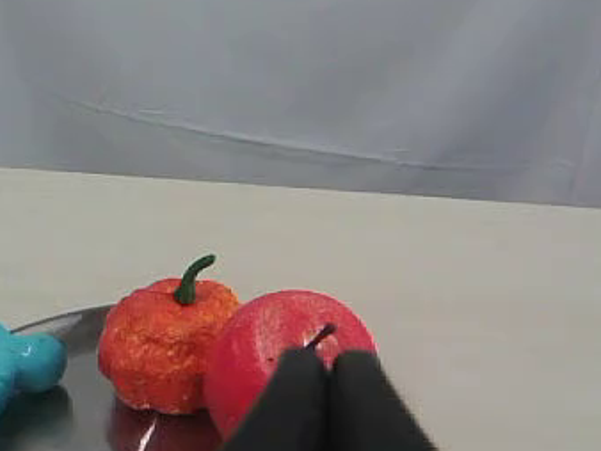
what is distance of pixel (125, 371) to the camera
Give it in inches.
17.7
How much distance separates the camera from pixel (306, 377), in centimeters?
10.6
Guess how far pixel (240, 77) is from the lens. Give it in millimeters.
1065
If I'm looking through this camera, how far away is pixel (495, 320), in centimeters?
53.7
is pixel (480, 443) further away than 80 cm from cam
no
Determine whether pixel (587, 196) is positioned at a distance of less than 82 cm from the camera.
no
